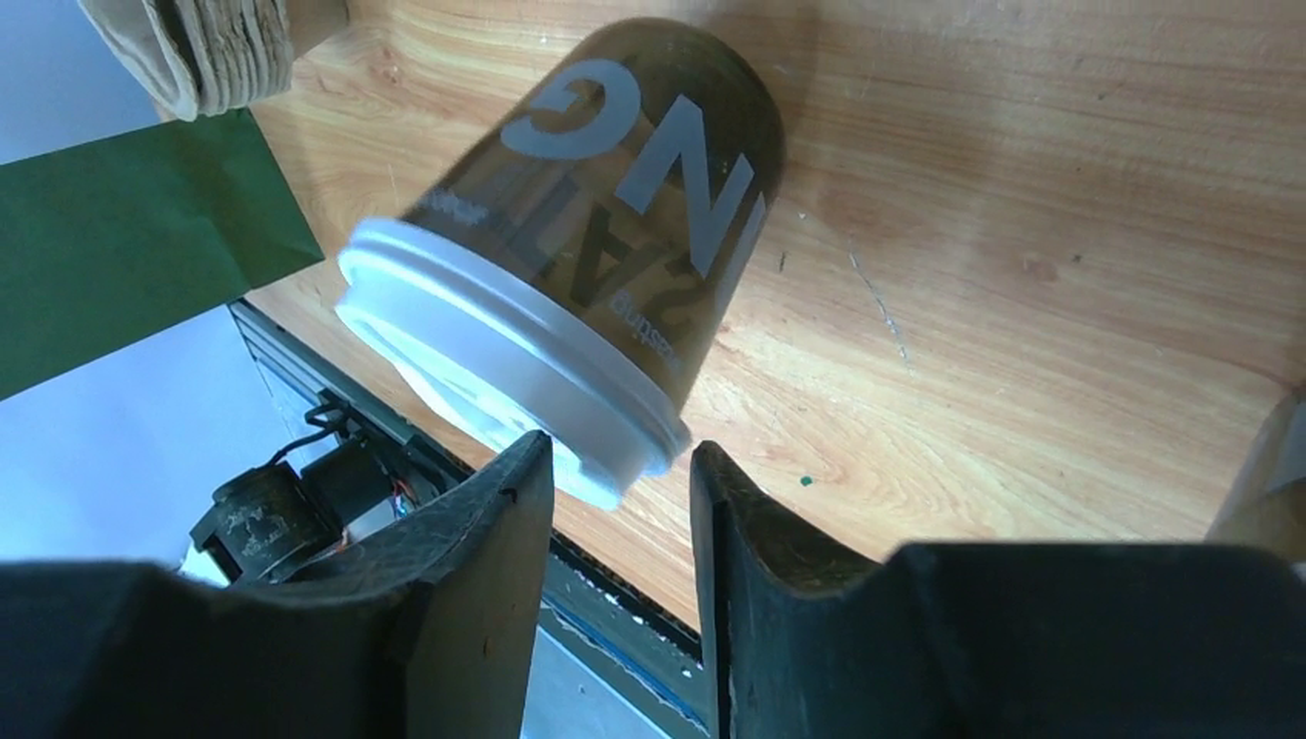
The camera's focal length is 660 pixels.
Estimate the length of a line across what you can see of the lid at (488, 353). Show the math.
Real span ~ 7.7 cm
Opposite edges: (340, 254), (664, 470)
Apparent span = sqrt((664 - 340)**2 + (470 - 254)**2) = 389 px
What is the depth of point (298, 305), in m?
0.57
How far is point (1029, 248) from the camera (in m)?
0.16
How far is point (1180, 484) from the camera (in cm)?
15.8
